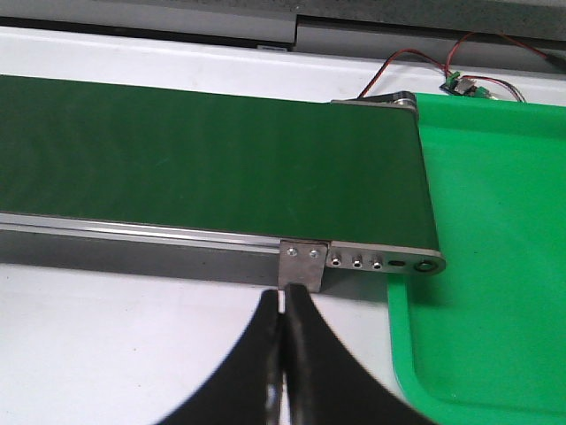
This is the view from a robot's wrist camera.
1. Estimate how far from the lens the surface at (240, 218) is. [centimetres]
That's 30 centimetres.
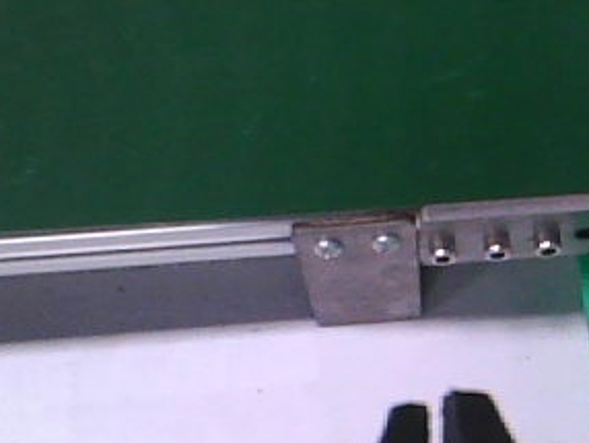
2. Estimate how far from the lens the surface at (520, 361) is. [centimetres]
That's 31 centimetres.
